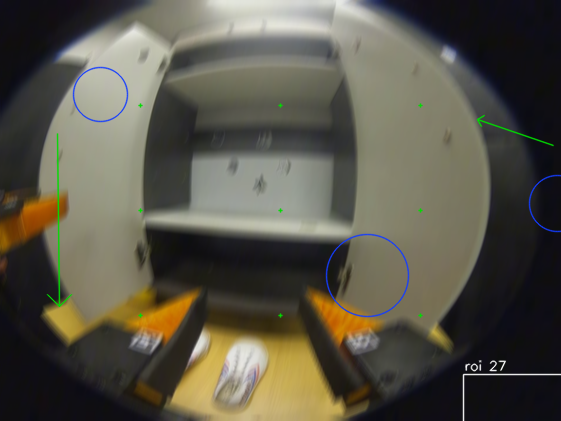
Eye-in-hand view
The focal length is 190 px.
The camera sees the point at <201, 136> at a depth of 55 cm.
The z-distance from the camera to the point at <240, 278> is 47 cm.
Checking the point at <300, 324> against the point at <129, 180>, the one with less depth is the point at <129, 180>.
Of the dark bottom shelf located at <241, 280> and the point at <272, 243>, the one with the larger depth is the point at <272, 243>.
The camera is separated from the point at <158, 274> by 38 cm.
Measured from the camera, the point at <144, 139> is 31 cm away.
